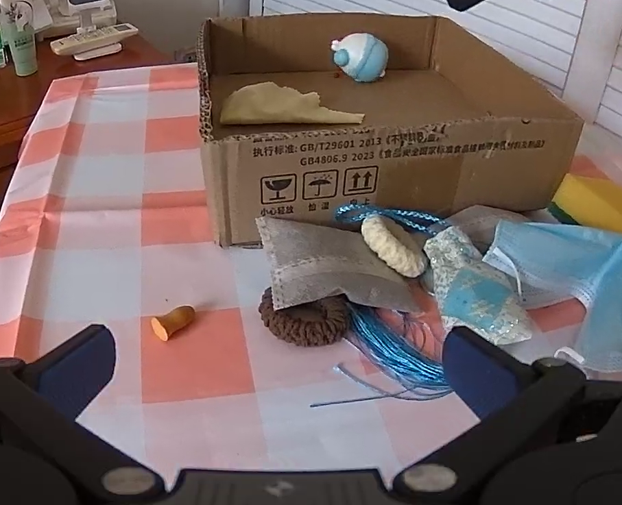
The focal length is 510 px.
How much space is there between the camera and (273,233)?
0.929 ft

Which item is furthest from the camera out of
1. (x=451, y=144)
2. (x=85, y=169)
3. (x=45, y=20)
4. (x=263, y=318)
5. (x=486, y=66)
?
(x=45, y=20)

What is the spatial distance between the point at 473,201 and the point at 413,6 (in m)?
0.51

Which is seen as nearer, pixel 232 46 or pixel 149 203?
pixel 149 203

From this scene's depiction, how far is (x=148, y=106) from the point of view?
43.2 cm

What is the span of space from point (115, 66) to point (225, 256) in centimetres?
47.3

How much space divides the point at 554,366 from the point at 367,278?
0.18 m

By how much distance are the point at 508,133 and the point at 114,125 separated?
31.1cm

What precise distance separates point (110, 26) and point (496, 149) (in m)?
0.63

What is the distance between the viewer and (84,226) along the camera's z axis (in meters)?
0.31

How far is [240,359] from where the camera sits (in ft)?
0.82

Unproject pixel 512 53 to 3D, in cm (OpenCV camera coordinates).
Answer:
(27.2, -25.8, 60.5)

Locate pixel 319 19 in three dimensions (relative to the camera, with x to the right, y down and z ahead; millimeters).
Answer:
(11, -221, 452)

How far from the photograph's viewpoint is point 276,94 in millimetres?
389

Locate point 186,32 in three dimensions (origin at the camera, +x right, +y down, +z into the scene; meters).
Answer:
(-0.265, -0.472, 1.008)

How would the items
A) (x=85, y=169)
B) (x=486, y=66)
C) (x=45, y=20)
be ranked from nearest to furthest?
(x=85, y=169), (x=486, y=66), (x=45, y=20)

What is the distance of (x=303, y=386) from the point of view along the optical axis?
0.24 metres

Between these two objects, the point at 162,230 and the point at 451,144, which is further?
the point at 162,230

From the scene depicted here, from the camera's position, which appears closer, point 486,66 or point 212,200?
point 212,200

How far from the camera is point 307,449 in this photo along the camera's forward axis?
0.22m

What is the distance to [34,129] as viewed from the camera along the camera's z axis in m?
0.40

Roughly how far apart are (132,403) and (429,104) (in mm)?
352

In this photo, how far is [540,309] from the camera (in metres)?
0.28
